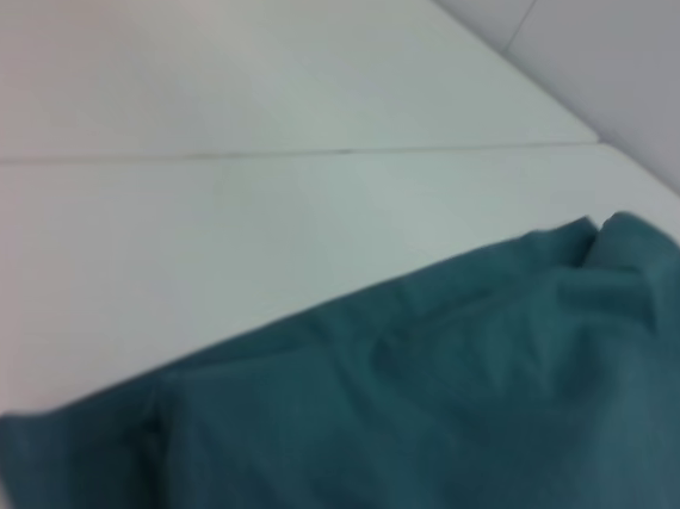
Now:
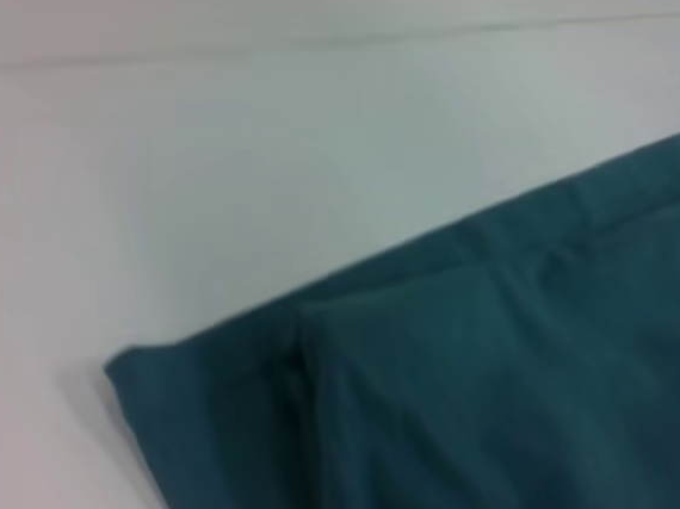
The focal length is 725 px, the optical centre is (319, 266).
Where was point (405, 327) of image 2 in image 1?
[253, 398]
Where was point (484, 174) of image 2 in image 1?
[327, 272]
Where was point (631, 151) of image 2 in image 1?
[449, 257]
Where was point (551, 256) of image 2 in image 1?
[380, 341]
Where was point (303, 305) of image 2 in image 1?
[164, 379]
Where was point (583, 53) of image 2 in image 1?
[414, 175]
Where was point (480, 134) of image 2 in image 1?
[325, 238]
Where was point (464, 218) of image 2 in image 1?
[308, 308]
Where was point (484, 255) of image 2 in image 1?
[324, 339]
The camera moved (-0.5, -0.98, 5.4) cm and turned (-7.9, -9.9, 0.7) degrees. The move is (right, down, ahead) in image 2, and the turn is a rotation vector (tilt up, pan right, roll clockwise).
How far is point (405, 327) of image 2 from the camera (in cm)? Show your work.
Same point in image 1: (253, 398)
Lens distortion: small
With the camera's turn undone = (253, 398) rotated by (7.9, 9.9, -0.7) degrees = (380, 296)
Disparity in y = 296 - 327 = -31 px
Pixels from centre = 296 - 266 = 30 px
Depth = (focal length * move down - pixels from centre * move ahead) / disparity = (725 * (-0.98) - 30 * 5.4) / (-31) = (-710.5 - 162) / (-31) = -872.5 / (-31) = 28.1 cm
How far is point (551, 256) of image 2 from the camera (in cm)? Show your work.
Same point in image 1: (380, 341)
Lens distortion: small
With the camera's turn undone = (380, 341) rotated by (7.9, 9.9, -0.7) degrees = (509, 240)
Disparity in x = 509 - 551 = -42 px
Pixels from centre = 509 - 319 = 190 px
Depth = (focal length * move right - pixels from centre * move ahead) / disparity = (725 * (-0.5) - 190 * 5.4) / (-42) = (-362.5 - 1026) / (-42) = -1388.5 / (-42) = 33.1 cm
